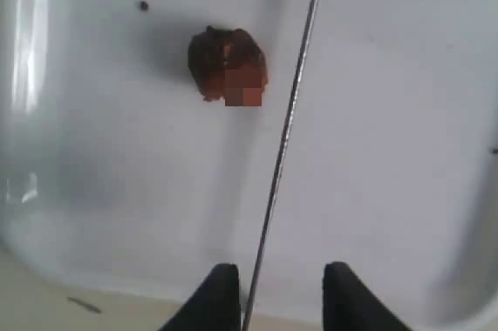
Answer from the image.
Query: Answer left or right: which side of the tray located at (421, 157) is the hand on in the photo?
Result: left
Query: Taking the metal skewer located at (305, 43) as reference, does the tray located at (421, 157) lie to the right or left of it in the picture?
Result: right
Query: Does 0.03 m of forward motion undershoot the metal skewer located at (305, 43), in terms of where the gripper's fingertips end up?
Result: yes
Query: Ignoring horizontal offset, is the metal skewer located at (305, 43) down or up from the tray located at (421, 157) in the frame?
Result: up
Query: Moving forward 0.026 m, would the gripper's fingertips go farther than the tray located at (421, 157)?
Result: no
